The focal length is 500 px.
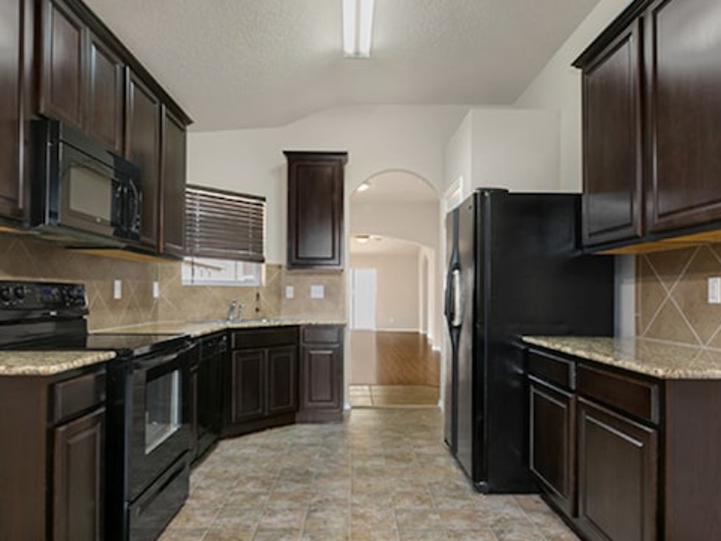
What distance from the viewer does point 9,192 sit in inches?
71.1

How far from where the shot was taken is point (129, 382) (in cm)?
205

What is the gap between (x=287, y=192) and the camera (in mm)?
4612

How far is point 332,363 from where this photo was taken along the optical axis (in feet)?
14.4

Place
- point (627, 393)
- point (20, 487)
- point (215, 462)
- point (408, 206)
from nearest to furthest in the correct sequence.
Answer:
point (20, 487)
point (627, 393)
point (215, 462)
point (408, 206)

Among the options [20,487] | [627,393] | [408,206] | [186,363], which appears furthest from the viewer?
[408,206]

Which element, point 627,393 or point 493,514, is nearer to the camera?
point 627,393

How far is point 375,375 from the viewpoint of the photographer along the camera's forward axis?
21.8ft

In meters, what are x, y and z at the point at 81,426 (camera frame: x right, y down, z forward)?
(-1.00, 0.56, 1.79)

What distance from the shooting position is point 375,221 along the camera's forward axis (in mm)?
8807

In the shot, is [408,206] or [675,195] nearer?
[675,195]

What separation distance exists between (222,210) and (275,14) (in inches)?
75.2

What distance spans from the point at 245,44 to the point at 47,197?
190 cm

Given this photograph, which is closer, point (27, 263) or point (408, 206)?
point (27, 263)

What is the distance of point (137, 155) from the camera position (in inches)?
110

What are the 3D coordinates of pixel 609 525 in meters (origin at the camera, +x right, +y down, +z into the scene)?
(0.99, 1.02, 2.01)

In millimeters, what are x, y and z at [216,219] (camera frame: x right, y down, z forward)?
(-1279, -451, 4455)

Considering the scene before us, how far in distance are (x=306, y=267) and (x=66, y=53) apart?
2.73 m

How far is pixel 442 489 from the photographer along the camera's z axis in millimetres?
2939

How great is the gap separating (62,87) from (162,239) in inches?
47.7

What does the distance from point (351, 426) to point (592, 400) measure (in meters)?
2.50

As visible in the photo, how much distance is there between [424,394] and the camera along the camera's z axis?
549 centimetres

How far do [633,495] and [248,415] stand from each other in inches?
112
